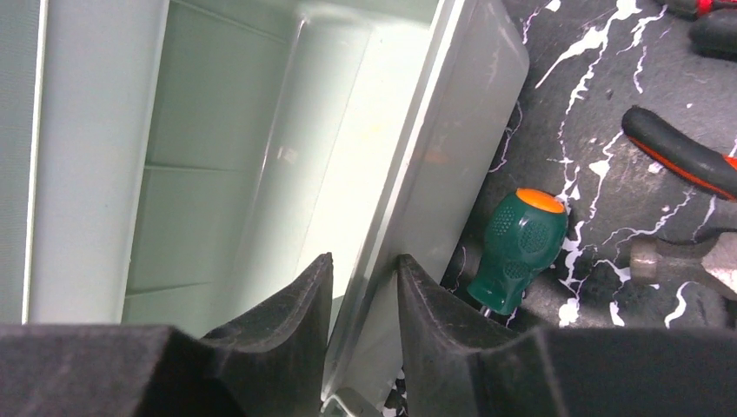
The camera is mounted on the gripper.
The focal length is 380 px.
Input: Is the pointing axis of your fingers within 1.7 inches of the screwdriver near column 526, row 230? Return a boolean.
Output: False
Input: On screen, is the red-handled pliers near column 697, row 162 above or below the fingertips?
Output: The red-handled pliers near column 697, row 162 appears above the fingertips in the photo.
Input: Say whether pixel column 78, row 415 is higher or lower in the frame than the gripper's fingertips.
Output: Pixel column 78, row 415 is lower in the frame.
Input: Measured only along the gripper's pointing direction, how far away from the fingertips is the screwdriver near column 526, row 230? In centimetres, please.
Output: 1.8 centimetres along the approach axis.
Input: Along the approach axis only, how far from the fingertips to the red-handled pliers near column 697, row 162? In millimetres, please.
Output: 19 millimetres.
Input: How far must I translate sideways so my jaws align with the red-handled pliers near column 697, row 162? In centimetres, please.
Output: Roughly 12.2 centimetres to the right for the red-handled pliers near column 697, row 162.
